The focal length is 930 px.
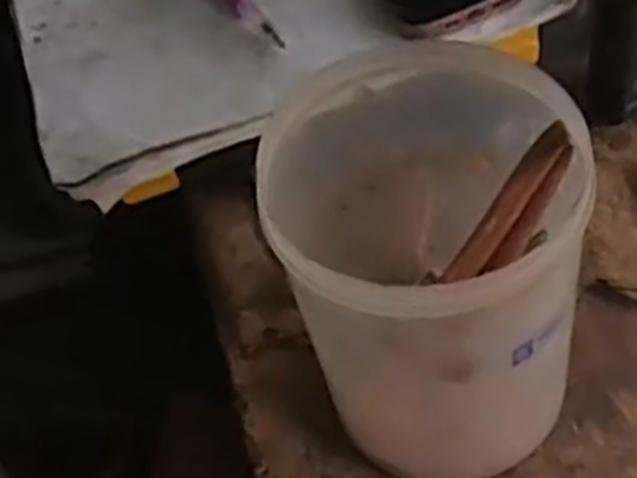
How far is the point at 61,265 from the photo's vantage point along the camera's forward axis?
104.9 cm

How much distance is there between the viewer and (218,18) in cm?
58.4

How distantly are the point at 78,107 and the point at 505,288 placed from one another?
1.010 ft

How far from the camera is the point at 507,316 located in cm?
36.0

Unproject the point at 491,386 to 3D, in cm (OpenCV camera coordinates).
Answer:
(7.4, 6.3, 39.3)

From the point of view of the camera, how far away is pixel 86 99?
22.27 inches

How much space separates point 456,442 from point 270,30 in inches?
10.55

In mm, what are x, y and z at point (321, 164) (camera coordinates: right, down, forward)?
(3, -34, 447)

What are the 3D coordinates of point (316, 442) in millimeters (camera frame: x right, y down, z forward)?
(0, 111, 506)

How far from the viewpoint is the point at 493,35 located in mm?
538

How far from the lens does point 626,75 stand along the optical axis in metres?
0.58

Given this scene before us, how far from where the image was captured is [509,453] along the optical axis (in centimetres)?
45.1

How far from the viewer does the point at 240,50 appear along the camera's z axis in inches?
22.05

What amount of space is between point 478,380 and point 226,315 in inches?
7.88

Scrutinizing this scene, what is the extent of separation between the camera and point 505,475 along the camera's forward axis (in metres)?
0.47
